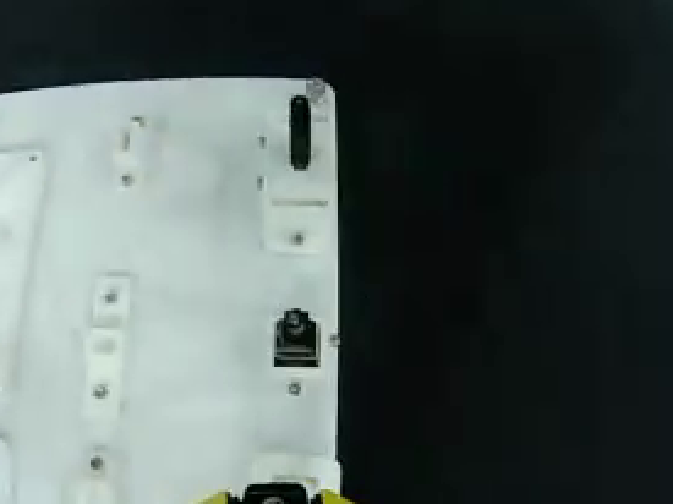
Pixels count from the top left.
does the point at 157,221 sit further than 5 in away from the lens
yes
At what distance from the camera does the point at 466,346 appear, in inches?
The point at 466,346 sits about 8.5 in away.
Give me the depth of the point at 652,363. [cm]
22.4 cm, roughly.
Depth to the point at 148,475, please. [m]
It's roughly 0.178 m from the lens.
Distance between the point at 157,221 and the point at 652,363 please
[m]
Roughly 0.248 m in a straight line.
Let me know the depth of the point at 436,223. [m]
Around 0.235 m.
